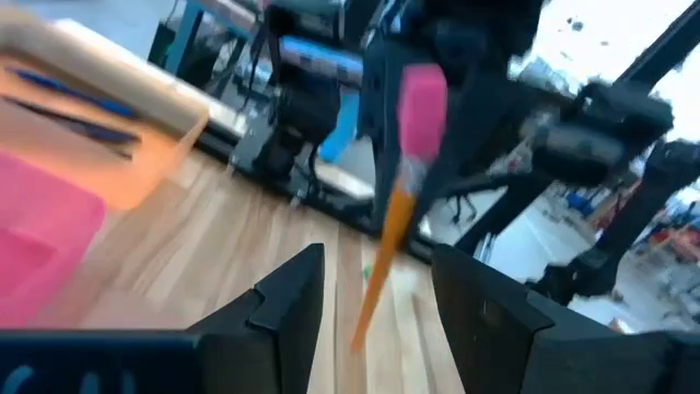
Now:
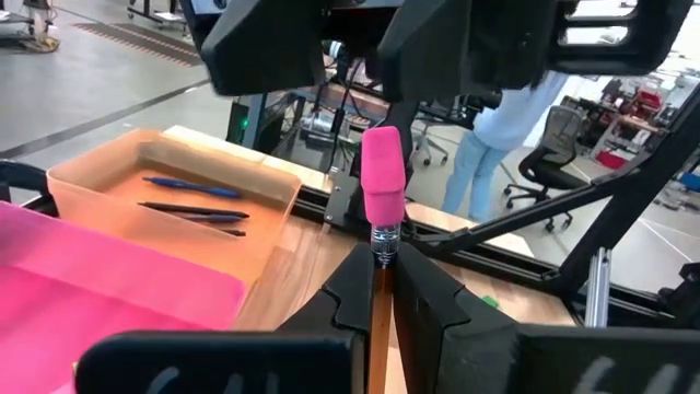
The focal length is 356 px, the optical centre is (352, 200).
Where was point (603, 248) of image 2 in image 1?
[490, 233]
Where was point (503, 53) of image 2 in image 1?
moved
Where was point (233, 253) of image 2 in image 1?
[111, 175]
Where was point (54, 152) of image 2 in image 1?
out of view
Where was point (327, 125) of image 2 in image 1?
[265, 76]
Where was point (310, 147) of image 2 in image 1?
[241, 93]
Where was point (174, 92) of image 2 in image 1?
out of view
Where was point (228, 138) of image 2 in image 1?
[149, 60]
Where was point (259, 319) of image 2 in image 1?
[127, 251]
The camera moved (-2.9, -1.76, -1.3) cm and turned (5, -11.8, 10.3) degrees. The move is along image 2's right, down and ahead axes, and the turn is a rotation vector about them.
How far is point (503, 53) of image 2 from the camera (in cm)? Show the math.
Match in image 1: it moved, so can't triangulate
Estimated depth ≈ 14.3 cm
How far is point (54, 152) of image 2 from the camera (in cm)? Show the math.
Match in image 1: out of view, so can't triangulate
Estimated depth ≈ 200.2 cm
